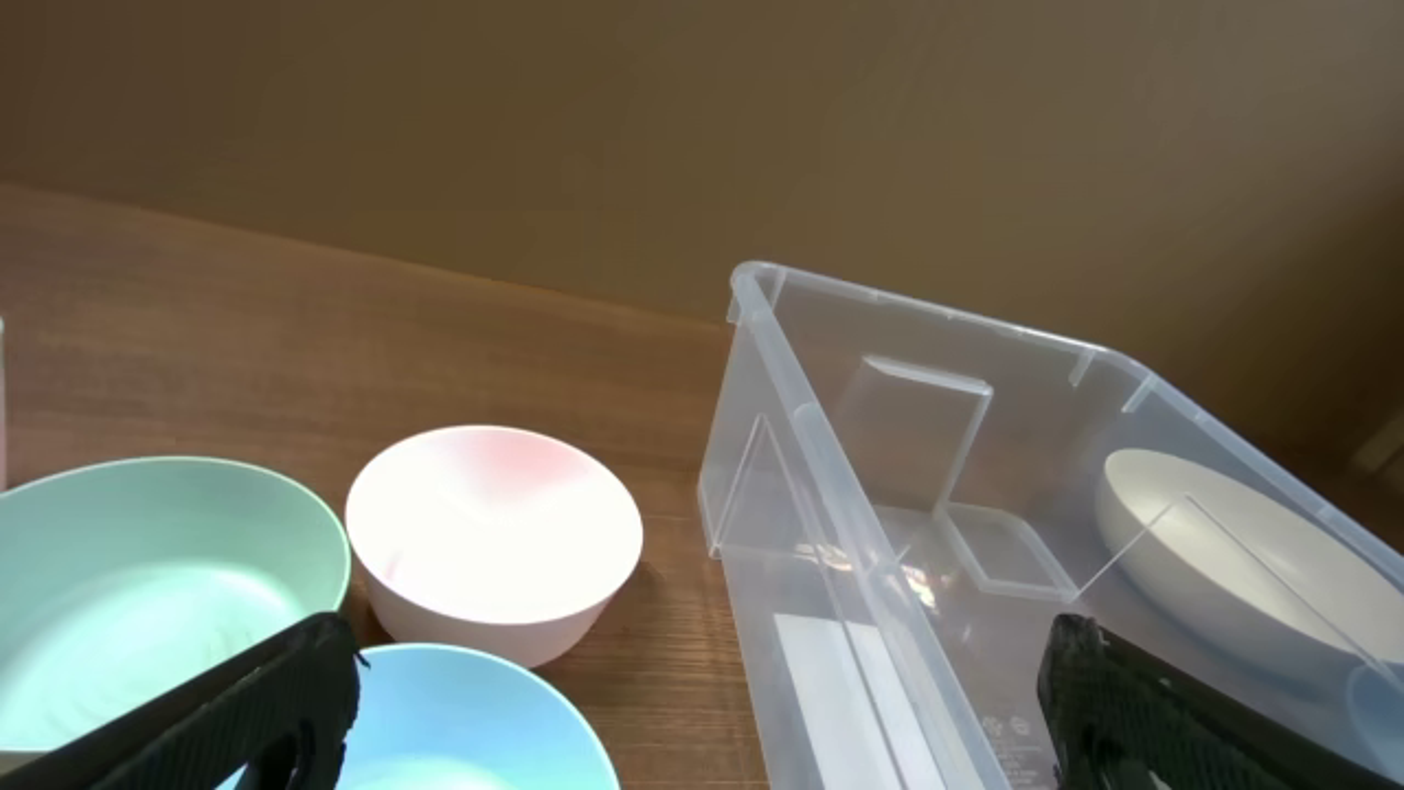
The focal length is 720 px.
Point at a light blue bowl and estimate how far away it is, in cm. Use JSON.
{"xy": [466, 725], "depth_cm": 23.9}
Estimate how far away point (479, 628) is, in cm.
24.7
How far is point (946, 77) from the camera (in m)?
0.562
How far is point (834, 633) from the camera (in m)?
0.246
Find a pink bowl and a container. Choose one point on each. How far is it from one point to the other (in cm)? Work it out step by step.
Pink bowl: at (494, 525), depth ~ 34.4 cm
Container: at (968, 483), depth ~ 48.4 cm
Difference across the image ~ 28.1 cm
Depth difference = 48.4 - 34.4 = 14.0 cm
Distance = sqrt(difference across the image**2 + depth difference**2) = sqrt(28.1**2 + 14.0**2) = 31.4 cm
